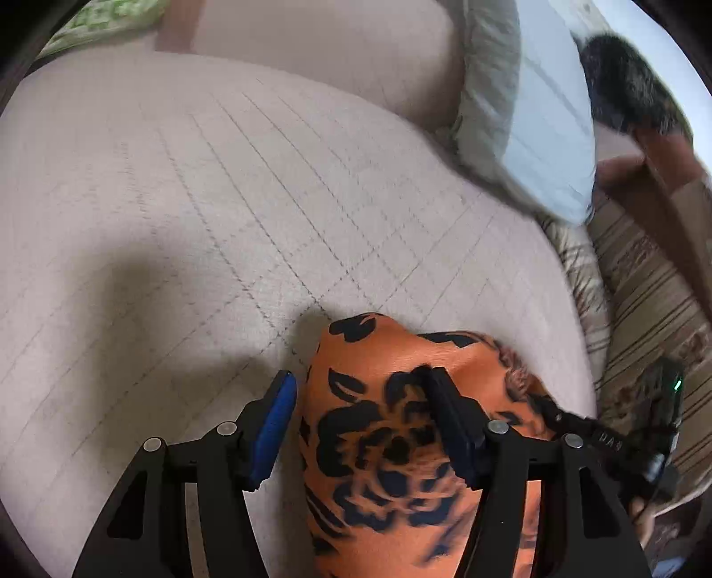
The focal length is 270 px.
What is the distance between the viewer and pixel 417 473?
96mm

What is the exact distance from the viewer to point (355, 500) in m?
0.095

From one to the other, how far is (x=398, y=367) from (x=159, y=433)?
0.135m

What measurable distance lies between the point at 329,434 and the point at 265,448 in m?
0.043

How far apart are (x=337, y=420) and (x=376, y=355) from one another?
0.034m

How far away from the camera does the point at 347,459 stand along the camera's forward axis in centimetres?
10.5

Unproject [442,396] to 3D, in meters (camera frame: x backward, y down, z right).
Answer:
(-0.095, 0.036, 0.032)

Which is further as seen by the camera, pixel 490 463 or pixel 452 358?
pixel 452 358

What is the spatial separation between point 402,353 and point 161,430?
0.453 ft

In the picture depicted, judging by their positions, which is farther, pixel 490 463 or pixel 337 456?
pixel 337 456

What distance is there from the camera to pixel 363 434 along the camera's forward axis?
10.9cm

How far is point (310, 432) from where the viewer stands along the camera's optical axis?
0.379ft

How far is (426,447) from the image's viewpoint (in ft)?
0.331

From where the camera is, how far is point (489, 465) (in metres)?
0.061

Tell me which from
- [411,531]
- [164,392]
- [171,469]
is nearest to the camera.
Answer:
[171,469]

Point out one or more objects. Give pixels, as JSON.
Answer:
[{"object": "orange black-flowered garment", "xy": [401, 445]}, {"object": "blue-white pillow", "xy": [547, 134]}, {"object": "pale quilted bed", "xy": [223, 200]}]

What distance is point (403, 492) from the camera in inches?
3.67

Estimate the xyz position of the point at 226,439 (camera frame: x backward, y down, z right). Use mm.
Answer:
(-69, 43, -39)
